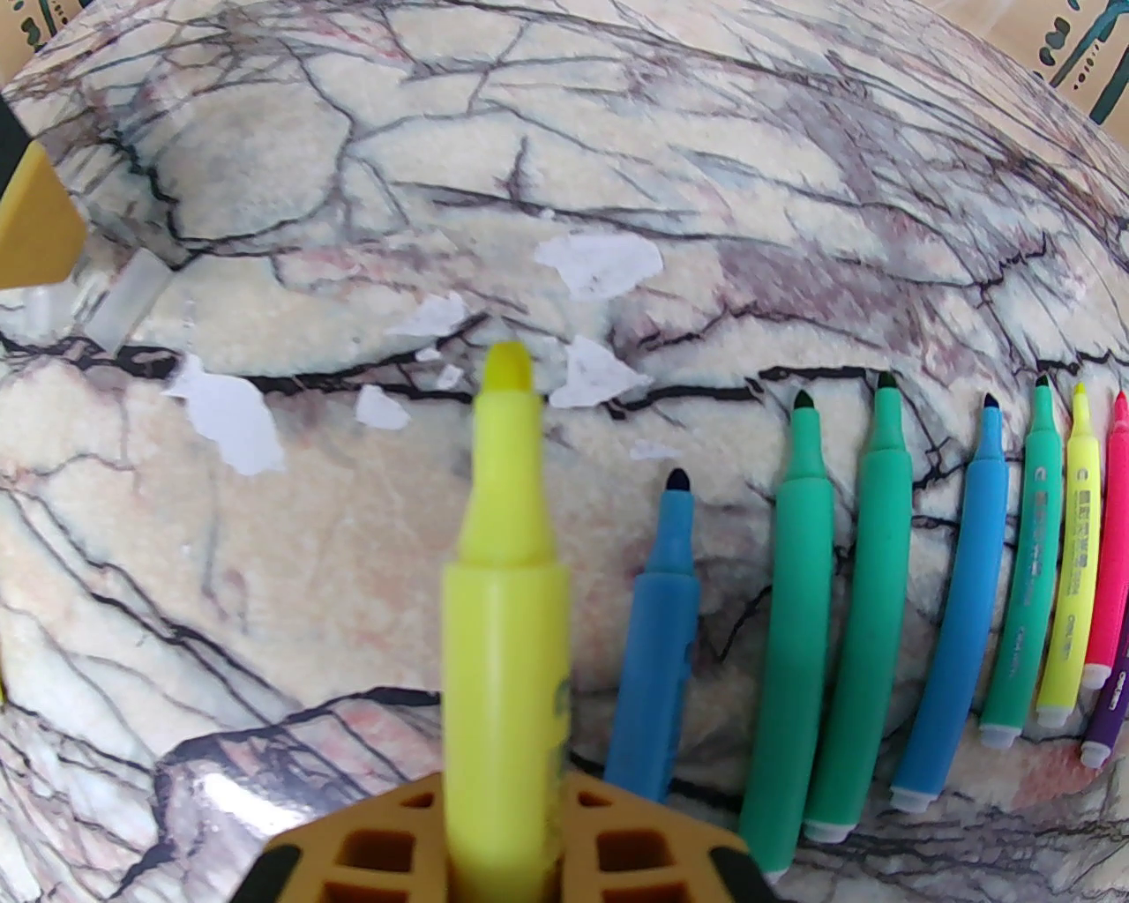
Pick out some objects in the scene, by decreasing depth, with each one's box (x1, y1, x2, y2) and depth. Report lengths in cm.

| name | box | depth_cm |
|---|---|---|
| blue marker | [604, 468, 700, 802] | 11.8 |
| green marker | [739, 391, 834, 880] | 10.6 |
| green marker | [804, 374, 912, 843] | 10.5 |
| blue marker | [892, 394, 1008, 813] | 10.0 |

